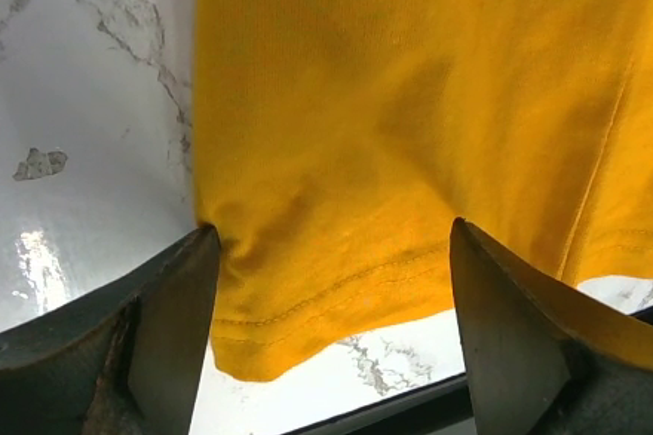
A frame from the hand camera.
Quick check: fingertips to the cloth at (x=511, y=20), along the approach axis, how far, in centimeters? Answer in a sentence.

The gripper's remaining advance to be level with the cloth at (x=511, y=20) is 4.1 cm.

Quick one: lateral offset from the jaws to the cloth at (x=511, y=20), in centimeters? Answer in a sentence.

The left/right gap between the gripper fingers and the cloth at (x=511, y=20) measures 4.6 cm right.

